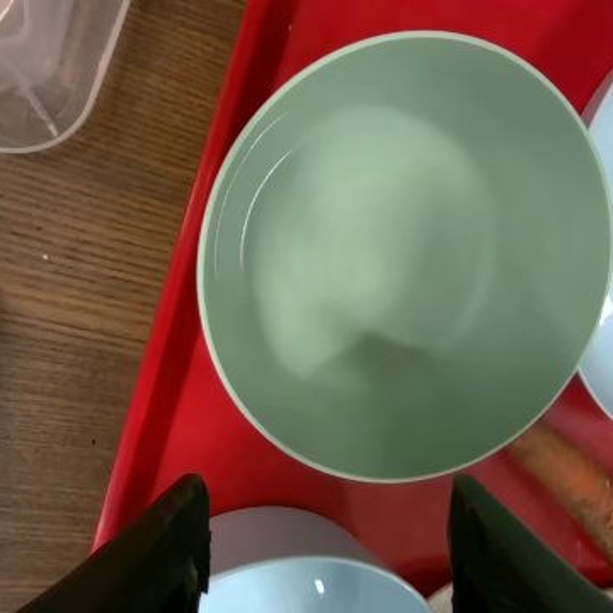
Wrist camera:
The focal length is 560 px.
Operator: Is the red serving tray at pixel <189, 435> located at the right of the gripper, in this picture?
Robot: No.
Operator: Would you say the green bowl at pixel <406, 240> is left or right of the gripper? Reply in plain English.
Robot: Relative to the gripper, the green bowl at pixel <406, 240> is on the right.
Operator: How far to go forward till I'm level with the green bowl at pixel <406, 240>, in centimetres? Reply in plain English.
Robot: To be level with the green bowl at pixel <406, 240>, the gripper must still advance 11.0 centimetres.
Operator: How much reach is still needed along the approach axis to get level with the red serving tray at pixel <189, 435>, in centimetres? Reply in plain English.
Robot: Looking down the gripper's axis, the fingertips are behind the red serving tray at pixel <189, 435> by 7.9 centimetres.
